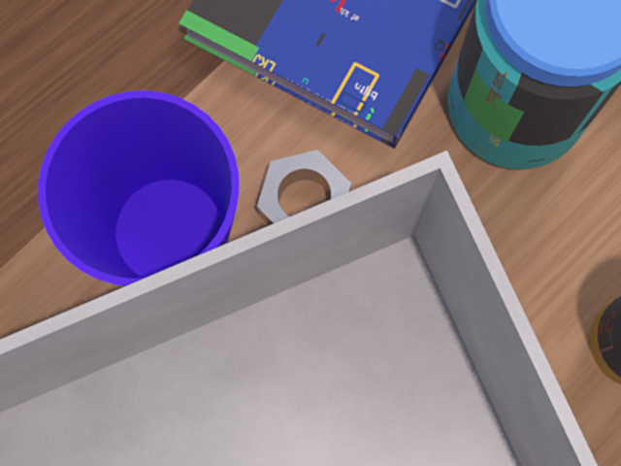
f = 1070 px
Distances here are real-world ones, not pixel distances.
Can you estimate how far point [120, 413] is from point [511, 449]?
17.8 cm.
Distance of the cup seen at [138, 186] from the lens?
50.6 cm.
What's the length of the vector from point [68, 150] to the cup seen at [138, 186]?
7.2 cm.
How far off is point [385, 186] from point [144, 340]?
14.3 cm.
